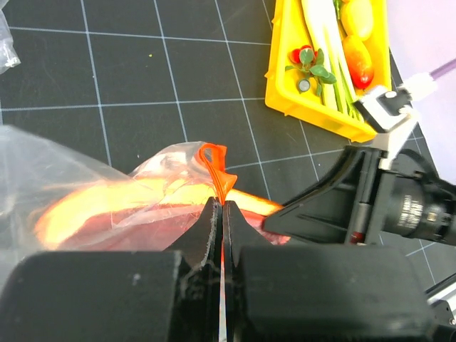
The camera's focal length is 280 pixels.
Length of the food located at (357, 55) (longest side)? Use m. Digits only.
0.107
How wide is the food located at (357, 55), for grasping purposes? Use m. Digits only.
0.045
